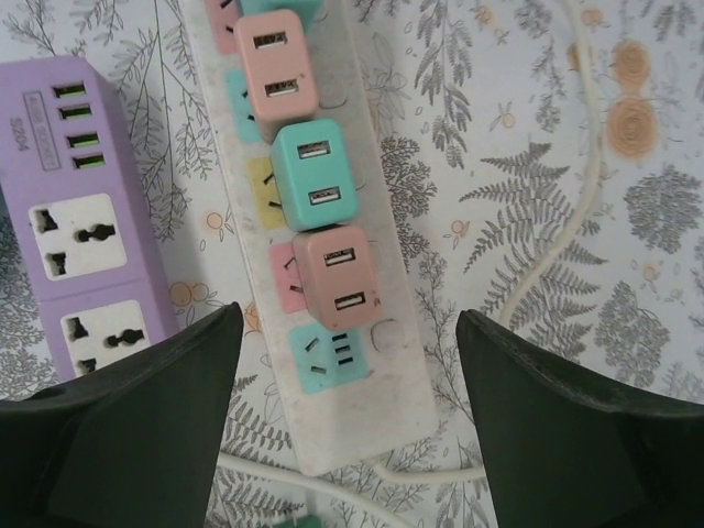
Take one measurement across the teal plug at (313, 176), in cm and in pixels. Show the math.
Physical size ≈ 4.0 cm
Edge pixels: (301, 123), (325, 225)
Apparent size = √((325 − 301)² + (225 − 123)²) = 105 px
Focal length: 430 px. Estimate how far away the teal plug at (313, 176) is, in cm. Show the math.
Depth = focal length × physical size ÷ apparent size = 430 × 4.0 ÷ 105 = 16.4 cm
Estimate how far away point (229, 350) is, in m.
0.135
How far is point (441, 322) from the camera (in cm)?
26.2
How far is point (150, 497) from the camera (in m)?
0.084
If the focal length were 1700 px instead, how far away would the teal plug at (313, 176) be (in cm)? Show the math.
Depth = focal length × physical size ÷ apparent size = 1700 × 4.0 ÷ 105 = 64.8 cm
